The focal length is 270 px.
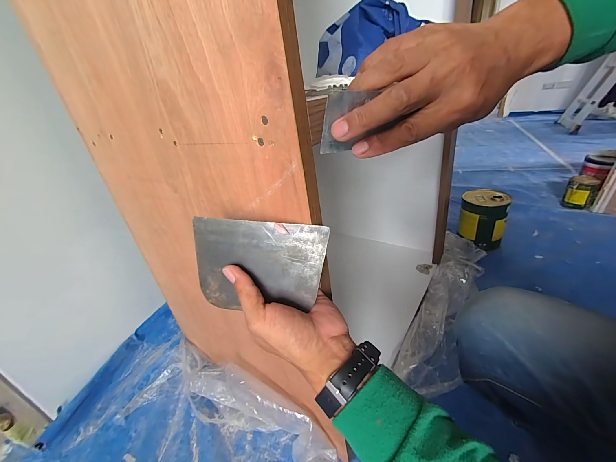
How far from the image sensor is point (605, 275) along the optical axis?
88.2 cm

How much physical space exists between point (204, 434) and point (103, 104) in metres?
0.682

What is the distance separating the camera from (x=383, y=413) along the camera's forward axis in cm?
21.4

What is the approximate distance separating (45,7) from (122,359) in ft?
2.580

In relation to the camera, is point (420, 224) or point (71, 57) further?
point (420, 224)

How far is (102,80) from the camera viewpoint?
0.382m

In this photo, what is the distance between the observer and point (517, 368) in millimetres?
329

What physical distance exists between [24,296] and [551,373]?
36.92 inches

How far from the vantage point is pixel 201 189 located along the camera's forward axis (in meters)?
0.366

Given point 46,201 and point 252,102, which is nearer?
point 252,102

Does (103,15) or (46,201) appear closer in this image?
(103,15)

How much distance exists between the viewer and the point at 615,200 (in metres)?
1.143

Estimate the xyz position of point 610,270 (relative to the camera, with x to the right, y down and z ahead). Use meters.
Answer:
(1.012, 0.133, 0.893)

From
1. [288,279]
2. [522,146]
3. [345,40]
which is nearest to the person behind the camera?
[288,279]

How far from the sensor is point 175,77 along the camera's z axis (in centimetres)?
28.9

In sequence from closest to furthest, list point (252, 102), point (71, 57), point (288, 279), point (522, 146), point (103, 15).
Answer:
point (252, 102) < point (288, 279) < point (103, 15) < point (71, 57) < point (522, 146)

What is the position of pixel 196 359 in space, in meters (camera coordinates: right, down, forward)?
(-0.323, 0.371, 0.769)

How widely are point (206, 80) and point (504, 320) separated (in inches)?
17.75

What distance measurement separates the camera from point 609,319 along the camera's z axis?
33.4 cm

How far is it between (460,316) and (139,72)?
1.792 ft

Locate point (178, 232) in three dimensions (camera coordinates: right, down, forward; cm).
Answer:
(-23.3, 0.3, 48.1)

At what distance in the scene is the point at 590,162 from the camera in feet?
4.073

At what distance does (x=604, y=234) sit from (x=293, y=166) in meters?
1.426
